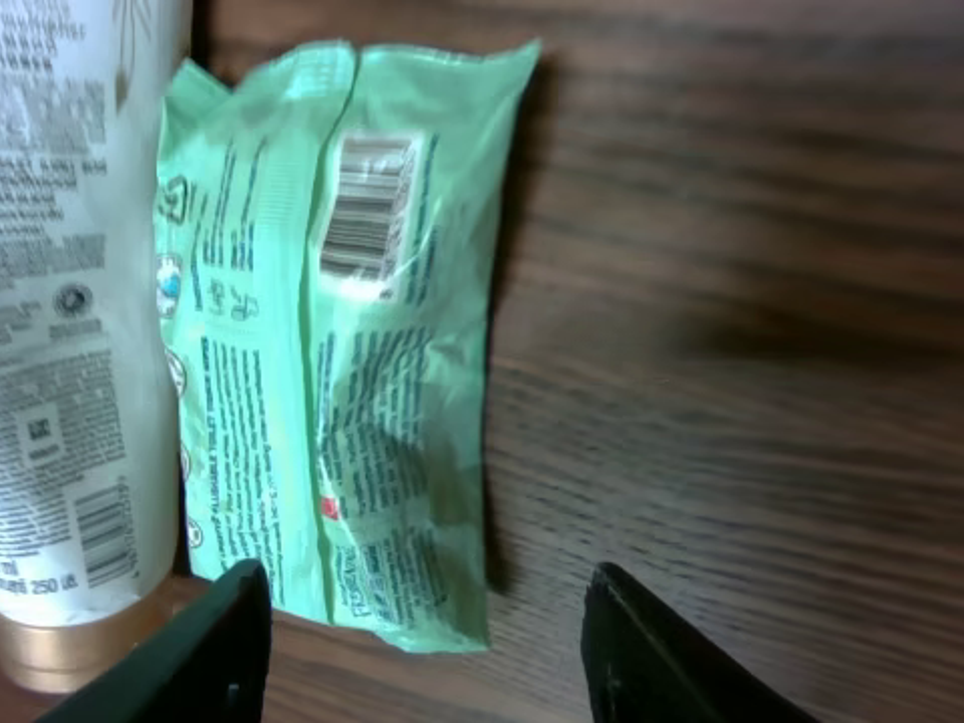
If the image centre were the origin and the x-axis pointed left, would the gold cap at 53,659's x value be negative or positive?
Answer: positive
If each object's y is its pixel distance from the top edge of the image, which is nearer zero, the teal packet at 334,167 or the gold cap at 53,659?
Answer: the teal packet
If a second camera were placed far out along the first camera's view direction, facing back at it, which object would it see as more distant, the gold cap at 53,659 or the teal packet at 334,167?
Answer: the teal packet
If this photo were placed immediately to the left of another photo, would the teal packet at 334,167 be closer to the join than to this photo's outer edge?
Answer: no
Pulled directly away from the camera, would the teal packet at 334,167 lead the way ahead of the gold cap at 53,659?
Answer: no
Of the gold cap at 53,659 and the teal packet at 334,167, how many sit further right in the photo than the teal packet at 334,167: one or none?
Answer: none
